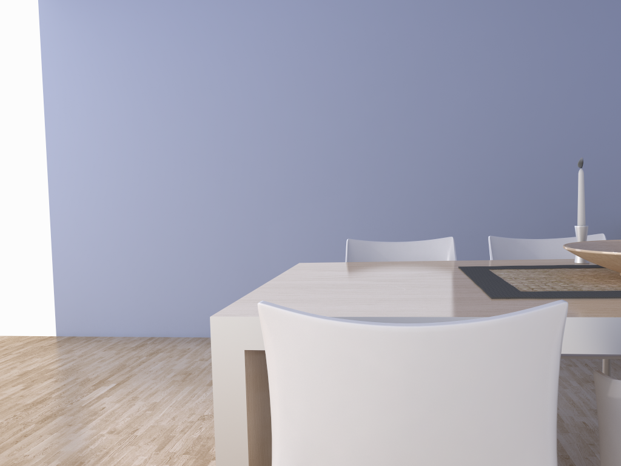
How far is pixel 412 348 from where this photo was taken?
72 cm

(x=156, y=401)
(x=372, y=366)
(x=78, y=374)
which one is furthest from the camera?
(x=78, y=374)

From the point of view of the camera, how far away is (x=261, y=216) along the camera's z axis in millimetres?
3830

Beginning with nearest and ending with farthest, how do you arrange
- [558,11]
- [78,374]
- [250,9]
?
[78,374] → [558,11] → [250,9]

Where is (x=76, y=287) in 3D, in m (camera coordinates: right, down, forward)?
(-1.78, 0.42, 4.08)

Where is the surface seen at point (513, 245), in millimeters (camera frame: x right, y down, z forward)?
(830, 51, 2194)

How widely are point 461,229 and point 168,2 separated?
2.61 metres

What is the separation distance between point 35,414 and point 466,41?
10.8 feet

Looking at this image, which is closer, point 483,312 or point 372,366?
point 372,366

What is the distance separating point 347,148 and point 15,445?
2557mm

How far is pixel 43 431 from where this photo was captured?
2.32 meters

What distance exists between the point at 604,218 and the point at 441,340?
3.26 metres

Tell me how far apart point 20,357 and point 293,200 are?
2094 mm

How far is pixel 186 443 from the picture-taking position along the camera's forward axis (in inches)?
84.8

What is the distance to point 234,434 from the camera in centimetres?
108

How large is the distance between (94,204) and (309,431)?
3.64 m

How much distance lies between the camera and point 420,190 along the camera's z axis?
3645 mm

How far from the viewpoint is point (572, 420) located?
227 cm

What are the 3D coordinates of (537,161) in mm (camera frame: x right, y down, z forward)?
(1483, -466, 3520)

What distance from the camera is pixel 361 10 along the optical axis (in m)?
3.64

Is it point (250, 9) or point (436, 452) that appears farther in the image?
point (250, 9)

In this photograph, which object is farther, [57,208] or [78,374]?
[57,208]

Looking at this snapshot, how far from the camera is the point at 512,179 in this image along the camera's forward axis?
3.55m
